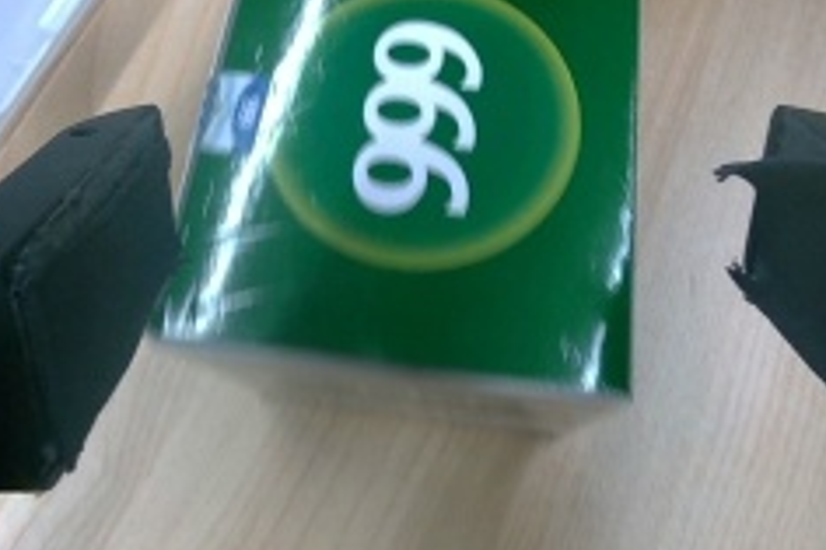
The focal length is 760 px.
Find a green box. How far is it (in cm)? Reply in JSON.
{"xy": [407, 218], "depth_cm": 12.4}
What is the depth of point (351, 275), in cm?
12.1
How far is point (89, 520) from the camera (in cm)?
17.9
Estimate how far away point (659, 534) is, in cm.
17.2
